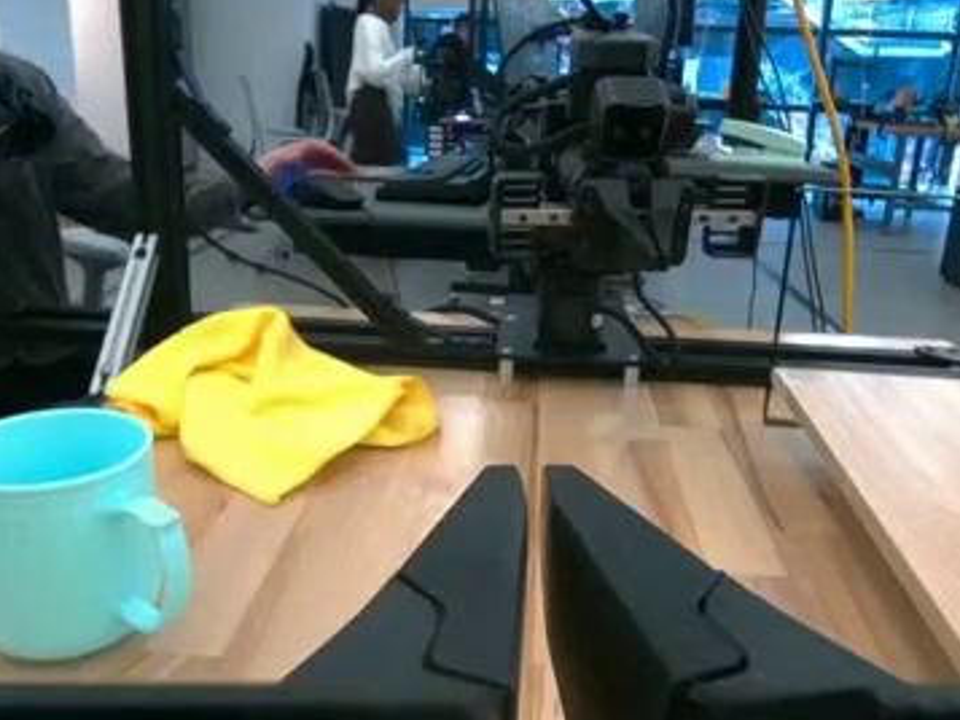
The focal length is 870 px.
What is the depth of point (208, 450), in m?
0.571
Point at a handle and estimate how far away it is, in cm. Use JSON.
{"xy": [146, 613], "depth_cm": 36.7}
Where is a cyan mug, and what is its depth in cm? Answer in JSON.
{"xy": [68, 533], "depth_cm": 35.1}
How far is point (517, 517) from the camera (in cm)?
8.8
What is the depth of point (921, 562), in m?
0.401
